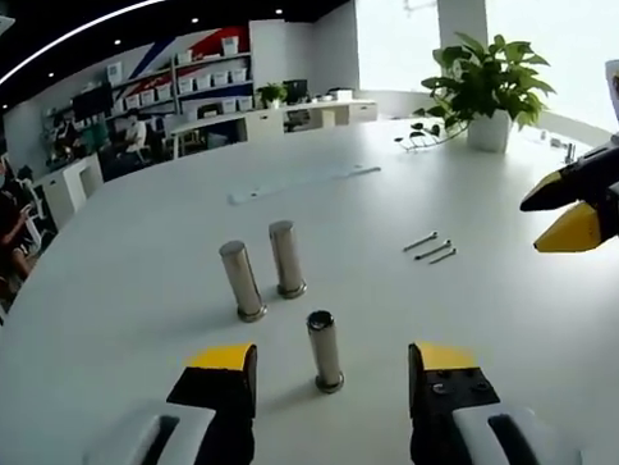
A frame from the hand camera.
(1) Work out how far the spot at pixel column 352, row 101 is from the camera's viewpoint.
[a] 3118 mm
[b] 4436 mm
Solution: a
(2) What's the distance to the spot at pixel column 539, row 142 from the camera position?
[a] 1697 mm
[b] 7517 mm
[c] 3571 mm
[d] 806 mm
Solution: d
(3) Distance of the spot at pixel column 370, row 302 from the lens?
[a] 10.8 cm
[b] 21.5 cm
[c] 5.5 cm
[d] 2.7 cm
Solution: b
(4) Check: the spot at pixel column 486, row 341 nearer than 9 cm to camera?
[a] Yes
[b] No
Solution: b
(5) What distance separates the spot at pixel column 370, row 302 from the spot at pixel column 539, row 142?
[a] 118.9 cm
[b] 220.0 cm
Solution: a
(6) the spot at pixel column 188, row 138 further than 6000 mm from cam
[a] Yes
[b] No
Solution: b
